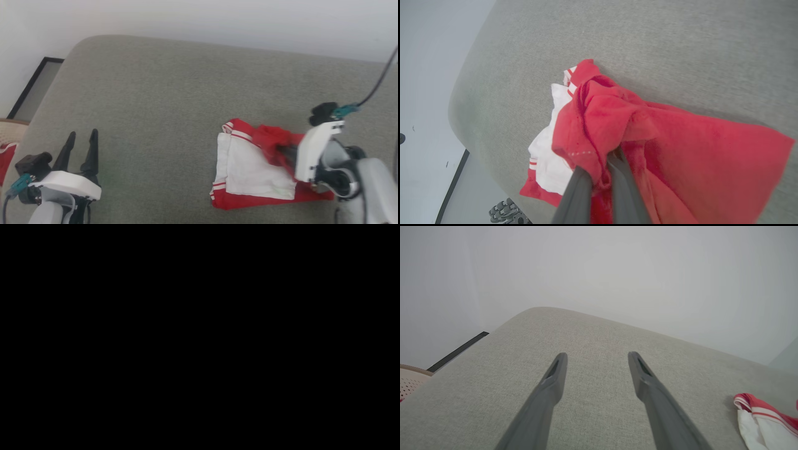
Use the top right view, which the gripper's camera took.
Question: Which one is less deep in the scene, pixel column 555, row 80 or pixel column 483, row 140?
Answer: pixel column 555, row 80

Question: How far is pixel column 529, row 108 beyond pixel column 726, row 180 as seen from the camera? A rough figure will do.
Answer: 14 cm

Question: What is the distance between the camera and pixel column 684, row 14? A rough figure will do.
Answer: 18 cm

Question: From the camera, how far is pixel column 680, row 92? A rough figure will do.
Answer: 16 cm

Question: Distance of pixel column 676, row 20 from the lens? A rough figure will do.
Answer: 18 cm

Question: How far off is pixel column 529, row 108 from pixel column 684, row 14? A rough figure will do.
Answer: 25 cm

